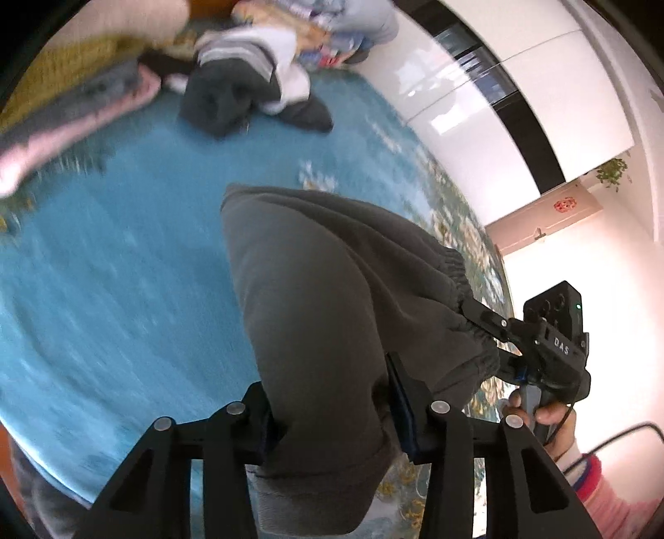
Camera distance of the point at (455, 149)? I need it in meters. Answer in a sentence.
From the lens, the point at (455, 149) is about 1.417 m away.

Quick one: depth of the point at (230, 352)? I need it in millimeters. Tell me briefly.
The depth of the point at (230, 352) is 216 mm.

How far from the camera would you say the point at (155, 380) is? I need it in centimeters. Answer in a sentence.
Seen from the camera, the point at (155, 380) lies at a depth of 15.8 cm.

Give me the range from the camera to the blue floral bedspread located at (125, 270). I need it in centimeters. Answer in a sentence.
The distance from the camera to the blue floral bedspread located at (125, 270) is 16.8 cm.

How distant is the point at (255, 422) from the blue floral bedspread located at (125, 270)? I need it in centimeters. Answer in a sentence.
The actual distance between the blue floral bedspread located at (125, 270) and the point at (255, 422) is close to 19.5 cm.

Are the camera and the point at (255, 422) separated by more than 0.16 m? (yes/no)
no

